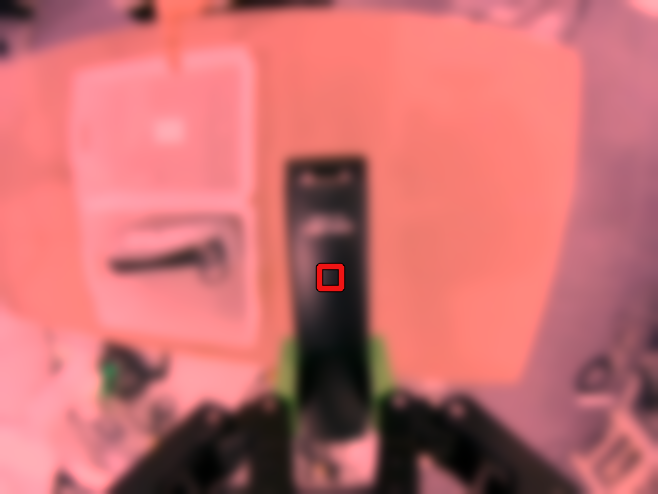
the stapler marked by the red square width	2.5 cm
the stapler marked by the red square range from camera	11.7 cm
